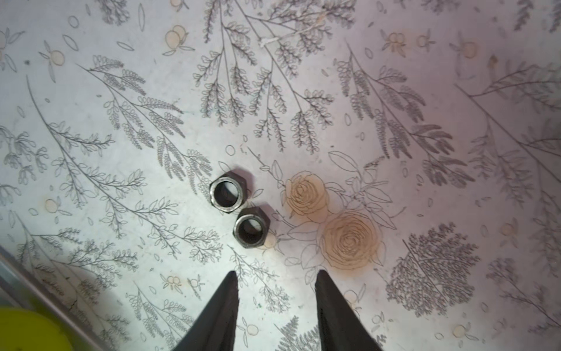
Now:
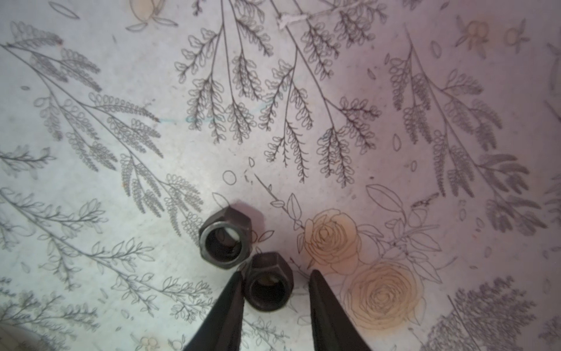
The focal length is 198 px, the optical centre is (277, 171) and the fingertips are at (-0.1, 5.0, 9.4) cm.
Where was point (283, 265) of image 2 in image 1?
[270, 213]
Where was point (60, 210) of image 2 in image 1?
[116, 178]
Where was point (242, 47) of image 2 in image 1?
[236, 60]
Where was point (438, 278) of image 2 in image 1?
[393, 225]
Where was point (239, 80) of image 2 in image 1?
[235, 82]
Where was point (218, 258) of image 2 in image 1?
[223, 205]
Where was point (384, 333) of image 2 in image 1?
[354, 273]
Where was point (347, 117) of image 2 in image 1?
[310, 103]
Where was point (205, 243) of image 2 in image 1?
[214, 193]
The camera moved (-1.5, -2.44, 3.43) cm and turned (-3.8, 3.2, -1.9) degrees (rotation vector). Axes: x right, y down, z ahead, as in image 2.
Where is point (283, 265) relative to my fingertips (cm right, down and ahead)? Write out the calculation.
Match in image 1: (270, 213)
Lens distortion: small
Without the rotation = (270, 213) rotated by (3.8, -3.2, 1.9) degrees = (258, 199)
Shift in y = 199 - 265 = -66 px
Pixels from centre = 199 - 171 = 28 px
Depth = (focal length * move down - pixels from centre * move ahead) / shift = (198 * (-2.44) - 28 * 3.43) / (-66) = (-483.12 - 96.04) / (-66) = -579.16 / (-66) = 8.8 cm
Right of the camera ~ 0.3 cm
Down from the camera ~ 3.9 cm
From the fingertips = (right, down, depth) - fingertips = (0.3, 3.9, 8.8) - (-0.1, 5.0, 9.4) = (0.4, -1.1, -0.6) cm
Would closing now pinch that exact spot? maybe
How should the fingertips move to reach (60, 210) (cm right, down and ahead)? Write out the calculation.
Match in image 1: (116, 178)
Lens distortion: small
Without the rotation = (116, 178) rotated by (3.8, -3.2, 1.9) degrees = (97, 159)
Shift in y = 159 - 210 = -51 px
Pixels from centre = 159 - 171 = -12 px
Depth = (focal length * move down - pixels from centre * move ahead) / shift = (198 * (-2.44) - (-12) * 3.43) / (-51) = (-483.12 - (-41.16)) / (-51) = -441.96 / (-51) = 8.7 cm
Right of the camera = (x - centre x) * depth / focal length = (60 - 277) * 8.7 / 198 = -9.5 cm
Down from the camera = (y - centre y) * depth / focal length = (210 - 171) * 8.7 / 198 = 1.7 cm
From the fingertips = (right, down, depth) - fingertips = (-9.5, 1.7, 8.7) - (-0.1, 5.0, 9.4) = (-9.4, -3.3, -0.7) cm
Would closing now pinch that exact spot? no
